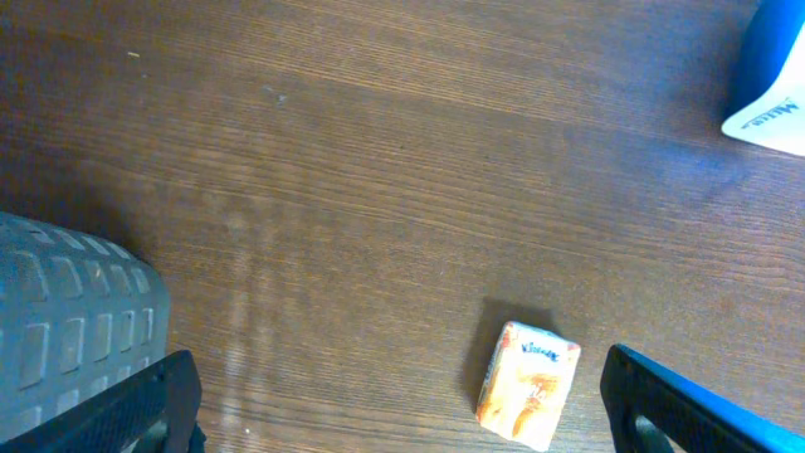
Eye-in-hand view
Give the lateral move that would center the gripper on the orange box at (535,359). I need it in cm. right: 9.3
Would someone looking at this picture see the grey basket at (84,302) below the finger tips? no
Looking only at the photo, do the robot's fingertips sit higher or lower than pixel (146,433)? higher
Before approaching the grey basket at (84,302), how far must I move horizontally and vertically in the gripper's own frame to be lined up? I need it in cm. left: 16.2, down: 5.3
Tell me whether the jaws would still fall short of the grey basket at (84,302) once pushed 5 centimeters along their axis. yes
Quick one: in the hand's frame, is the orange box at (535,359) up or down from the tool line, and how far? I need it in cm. down: 13.8
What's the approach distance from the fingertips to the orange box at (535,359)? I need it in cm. 14.7
